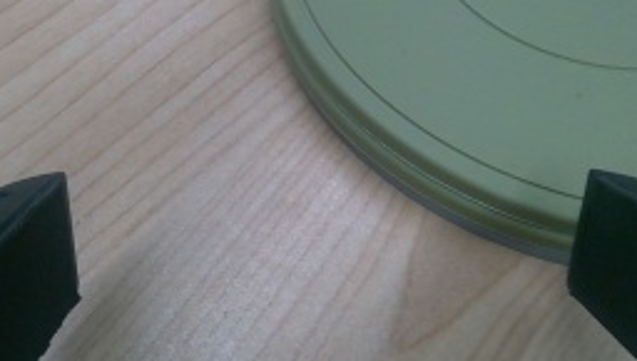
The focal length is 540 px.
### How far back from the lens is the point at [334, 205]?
about 4.7 inches

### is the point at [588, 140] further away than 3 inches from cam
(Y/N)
Y

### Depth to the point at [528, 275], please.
about 4.6 inches

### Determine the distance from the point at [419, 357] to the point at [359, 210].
about 1.2 inches

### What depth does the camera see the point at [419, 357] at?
about 4.2 inches

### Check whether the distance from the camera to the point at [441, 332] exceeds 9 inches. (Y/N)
N

